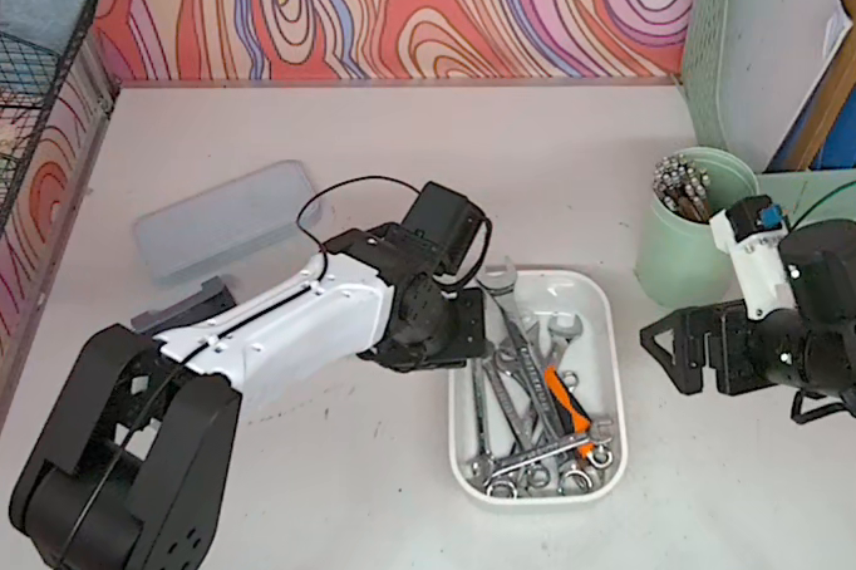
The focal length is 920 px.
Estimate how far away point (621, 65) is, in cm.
125.1
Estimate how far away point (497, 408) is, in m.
0.928
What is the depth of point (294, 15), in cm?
118.5
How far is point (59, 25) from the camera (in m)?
0.830
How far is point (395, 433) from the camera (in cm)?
92.1
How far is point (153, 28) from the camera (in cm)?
119.3
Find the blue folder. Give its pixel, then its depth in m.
(846, 137), 1.020 m
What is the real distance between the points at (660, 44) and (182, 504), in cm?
90.0
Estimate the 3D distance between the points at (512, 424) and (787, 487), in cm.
27.3
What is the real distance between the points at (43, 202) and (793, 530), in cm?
92.0
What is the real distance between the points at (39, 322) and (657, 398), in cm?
68.2
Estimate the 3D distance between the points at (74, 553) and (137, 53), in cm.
86.6
